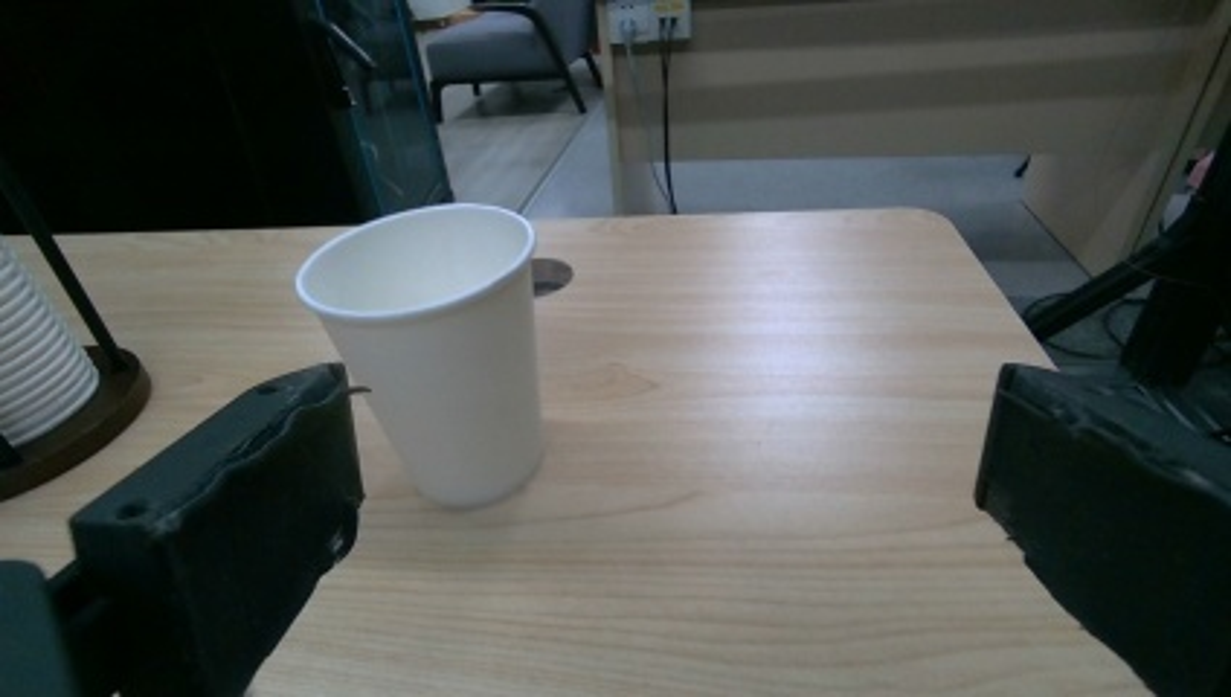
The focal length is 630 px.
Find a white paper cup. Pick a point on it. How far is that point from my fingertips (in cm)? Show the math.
Where the fingertips would meet: pixel (663, 384), depth ~ 11.2 cm
White paper cup: pixel (428, 349), depth ~ 18.2 cm
Forward = object depth - fingertip depth = 18.2 - 11.2 = 7.0 cm
Right of the fingertips ~ -6.2 cm
Down from the fingertips ~ -0.6 cm
Distance = sqrt(forward**2 + right**2 + down**2) = sqrt(7.0**2 + (-6.2)**2 + (-0.6)**2) = 9.4 cm
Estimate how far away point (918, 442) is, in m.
0.24
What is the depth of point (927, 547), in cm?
20.0
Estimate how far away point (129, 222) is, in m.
1.26
